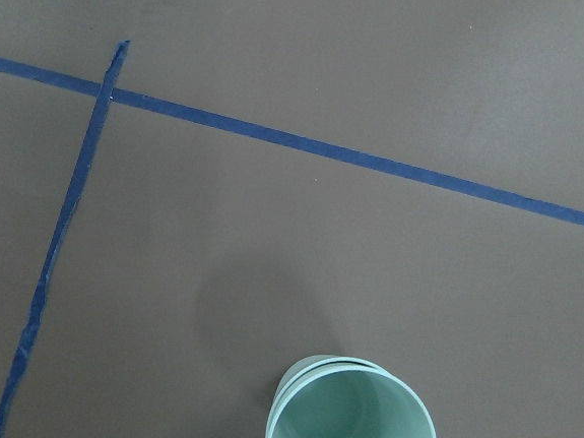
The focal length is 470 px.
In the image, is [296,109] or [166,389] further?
[296,109]

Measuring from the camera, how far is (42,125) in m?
0.317

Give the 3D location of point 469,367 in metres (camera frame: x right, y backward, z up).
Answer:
(0.119, -0.318, -0.100)

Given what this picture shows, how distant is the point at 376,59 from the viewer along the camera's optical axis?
1.126 ft

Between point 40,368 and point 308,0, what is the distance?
31.0 centimetres

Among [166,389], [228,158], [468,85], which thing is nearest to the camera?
[166,389]

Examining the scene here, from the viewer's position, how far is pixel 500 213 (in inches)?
13.19

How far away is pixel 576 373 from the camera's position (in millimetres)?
323

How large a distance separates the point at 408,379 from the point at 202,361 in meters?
0.137

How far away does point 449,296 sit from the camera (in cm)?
32.3

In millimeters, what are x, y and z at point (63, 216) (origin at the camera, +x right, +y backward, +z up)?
(-151, -309, 1)

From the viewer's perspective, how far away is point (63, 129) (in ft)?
1.042

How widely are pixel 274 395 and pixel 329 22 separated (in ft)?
0.859

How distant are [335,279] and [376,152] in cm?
9.3

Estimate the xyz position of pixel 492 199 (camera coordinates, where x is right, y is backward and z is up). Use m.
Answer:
(0.141, -0.336, 0.013)

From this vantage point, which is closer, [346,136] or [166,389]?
[166,389]

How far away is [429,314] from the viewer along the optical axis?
1.052 feet

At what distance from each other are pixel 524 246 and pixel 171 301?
0.805 ft

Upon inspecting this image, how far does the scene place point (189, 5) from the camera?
33.8cm

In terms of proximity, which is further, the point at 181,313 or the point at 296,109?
the point at 296,109

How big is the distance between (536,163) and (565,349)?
131mm

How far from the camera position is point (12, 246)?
304 mm

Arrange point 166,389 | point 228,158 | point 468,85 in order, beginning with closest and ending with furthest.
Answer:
point 166,389 < point 228,158 < point 468,85
